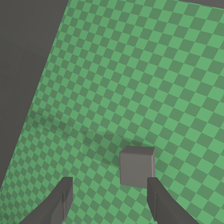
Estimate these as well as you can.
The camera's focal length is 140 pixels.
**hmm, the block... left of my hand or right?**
Easy: right.

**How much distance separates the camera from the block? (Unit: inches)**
I'd estimate 6.7 inches.

